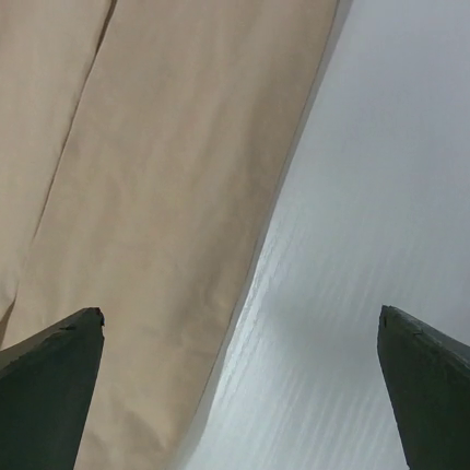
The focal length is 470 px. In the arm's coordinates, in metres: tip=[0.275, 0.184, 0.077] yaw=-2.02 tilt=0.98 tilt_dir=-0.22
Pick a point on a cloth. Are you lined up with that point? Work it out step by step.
Cloth: pixel (101, 119)
Spot straight below the gripper: (290, 309)
Offset right in the image: about -0.100 m
Offset up in the image: about 0.098 m
Image right, in the arm's axes = (cos(yaw), sin(yaw)) = (cos(-2.02), sin(-2.02)) = (-0.434, -0.901)
Image up, in the arm's axes = (-sin(yaw), cos(yaw)) = (0.901, -0.434)
Move = offset right * image right + offset up * image up = -0.100 * (-0.434, -0.901) + 0.098 * (0.901, -0.434) = (0.132, 0.048) m
Goal = tip + move = (0.275, 0.184) + (0.132, 0.048) = (0.407, 0.232) m
Distance to move = sqrt(0.132^2 + 0.048^2) = 0.140 m
Lined up (within 0.02 m)? 0.140 >= 0.02, so no
